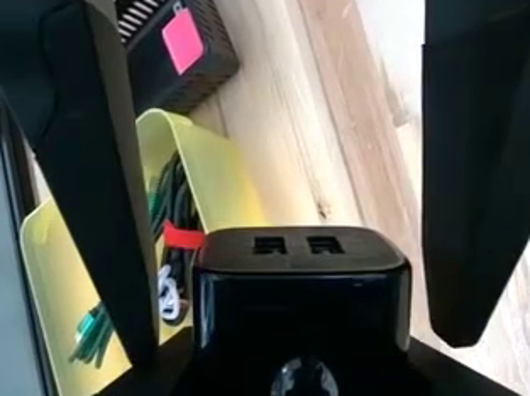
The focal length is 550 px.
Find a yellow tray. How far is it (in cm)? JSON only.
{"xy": [222, 192], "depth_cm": 33.3}
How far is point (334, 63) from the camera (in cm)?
32.7
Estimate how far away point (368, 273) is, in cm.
7.2
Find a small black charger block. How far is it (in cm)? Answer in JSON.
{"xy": [302, 288], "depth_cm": 7.1}
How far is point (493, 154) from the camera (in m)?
0.075
